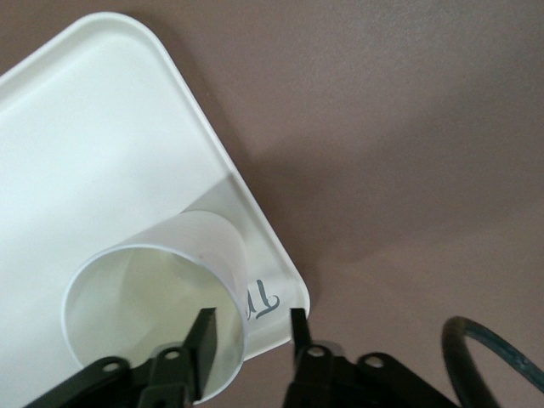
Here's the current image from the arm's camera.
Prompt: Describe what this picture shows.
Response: A white cup sits on a white tray with rounded corners on a brownish surface, with black gripper fingers at the bottom edge and a dark curved cable at the lower right.

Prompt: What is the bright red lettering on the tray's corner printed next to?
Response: The lettering isn't red; it is dark grey, and it is next to the cup.

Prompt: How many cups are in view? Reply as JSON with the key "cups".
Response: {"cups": 1}

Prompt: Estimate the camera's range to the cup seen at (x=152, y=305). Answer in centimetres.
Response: I'd say 18.4 cm.

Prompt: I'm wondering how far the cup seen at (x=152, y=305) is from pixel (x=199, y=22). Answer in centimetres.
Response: That's roughly 15.8 cm.

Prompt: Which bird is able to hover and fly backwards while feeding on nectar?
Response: The hummingbird

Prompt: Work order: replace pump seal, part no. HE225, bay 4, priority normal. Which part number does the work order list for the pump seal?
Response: HE225

